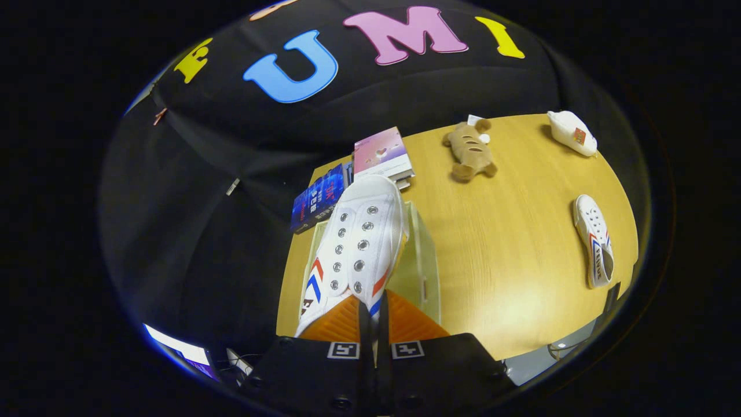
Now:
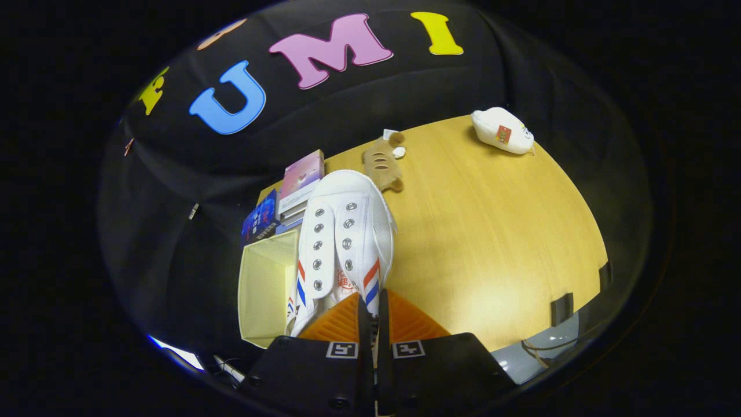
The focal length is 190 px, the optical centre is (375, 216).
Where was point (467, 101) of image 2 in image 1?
[531, 100]
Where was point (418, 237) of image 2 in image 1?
[517, 224]
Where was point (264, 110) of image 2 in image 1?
[335, 81]
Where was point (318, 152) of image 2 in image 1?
[395, 129]
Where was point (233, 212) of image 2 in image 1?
[280, 190]
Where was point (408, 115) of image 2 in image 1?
[482, 106]
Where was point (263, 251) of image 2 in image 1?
hidden
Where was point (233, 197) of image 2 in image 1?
[281, 174]
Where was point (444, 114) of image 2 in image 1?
[512, 110]
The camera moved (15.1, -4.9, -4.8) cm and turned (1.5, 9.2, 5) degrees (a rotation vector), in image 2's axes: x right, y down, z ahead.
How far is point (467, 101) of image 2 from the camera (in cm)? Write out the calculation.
Same point in image 1: (531, 100)
Lens distortion: too large to triangulate
Depth ≈ 59.6 cm
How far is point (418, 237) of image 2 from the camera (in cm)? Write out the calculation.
Same point in image 1: (517, 224)
Lens distortion: too large to triangulate
Depth ≈ 41.6 cm
